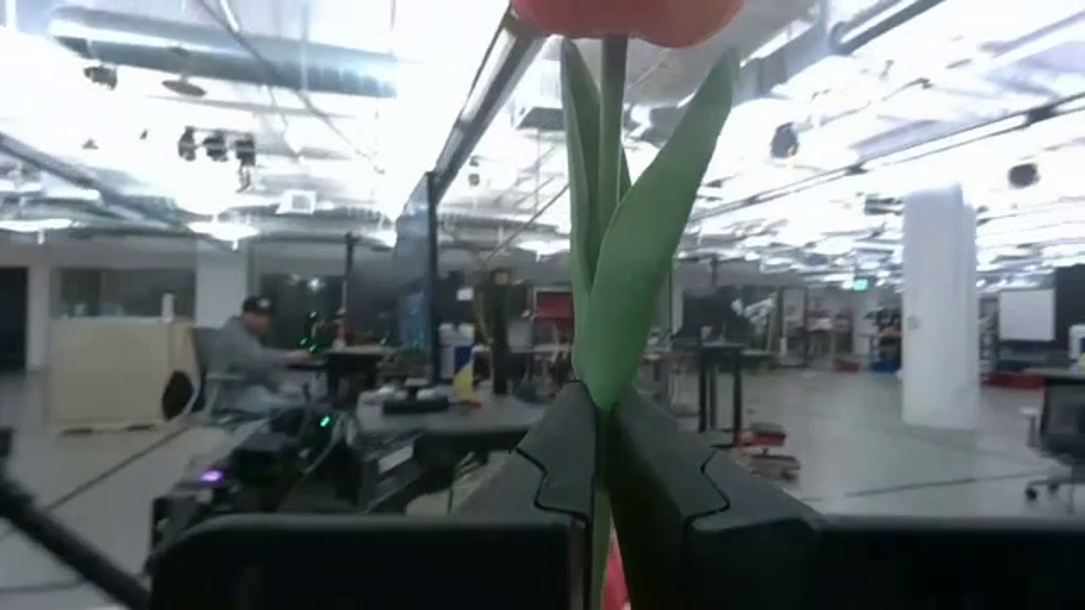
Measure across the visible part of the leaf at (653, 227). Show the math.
Actual span ≈ 1.3 cm
Opposite edges: (616, 214), (680, 237)
Apparent span = √((680 - 616)² + (237 - 214)²) = 68 px
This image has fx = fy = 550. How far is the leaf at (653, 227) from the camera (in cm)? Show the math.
Depth = focal length × actual span / apparent span = 550 × 1.3 / 68 = 10.5 cm
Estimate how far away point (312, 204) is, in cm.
496.8
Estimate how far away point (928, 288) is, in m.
4.460
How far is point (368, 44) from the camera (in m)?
3.576
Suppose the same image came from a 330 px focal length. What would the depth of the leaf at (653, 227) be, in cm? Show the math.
Depth = focal length × actual span / apparent span = 330 × 1.3 / 68 = 6.3 cm
